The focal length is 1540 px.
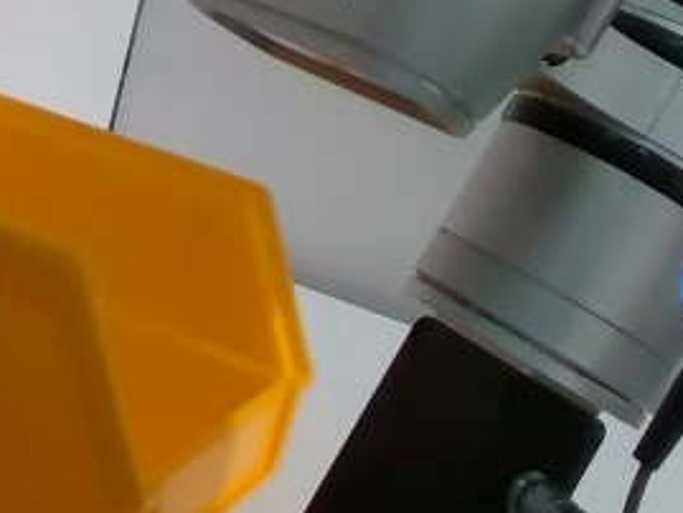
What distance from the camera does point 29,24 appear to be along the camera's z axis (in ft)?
2.494

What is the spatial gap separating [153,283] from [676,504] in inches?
10.79

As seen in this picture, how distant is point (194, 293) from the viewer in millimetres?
539

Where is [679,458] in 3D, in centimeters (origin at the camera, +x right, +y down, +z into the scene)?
(15.9, 9.5, 74.6)

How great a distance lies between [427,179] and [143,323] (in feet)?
1.079

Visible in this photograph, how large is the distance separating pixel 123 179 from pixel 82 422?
145 mm

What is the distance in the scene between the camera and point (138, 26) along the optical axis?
878 millimetres

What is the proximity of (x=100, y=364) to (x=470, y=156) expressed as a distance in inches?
17.81

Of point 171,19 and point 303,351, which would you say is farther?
point 171,19

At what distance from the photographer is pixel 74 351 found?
414mm

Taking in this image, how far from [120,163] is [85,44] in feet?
0.984

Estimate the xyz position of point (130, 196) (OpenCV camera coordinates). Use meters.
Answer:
(-0.074, -0.021, 0.543)

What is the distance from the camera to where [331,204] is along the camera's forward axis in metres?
0.865

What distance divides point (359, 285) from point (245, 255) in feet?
1.116

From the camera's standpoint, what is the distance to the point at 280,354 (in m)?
0.533

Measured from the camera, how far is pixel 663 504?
685 millimetres

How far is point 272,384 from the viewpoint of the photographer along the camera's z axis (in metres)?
0.523

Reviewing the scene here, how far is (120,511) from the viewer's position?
42.1cm

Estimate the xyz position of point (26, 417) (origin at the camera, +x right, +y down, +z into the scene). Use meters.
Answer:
(-0.087, 0.044, 0.426)
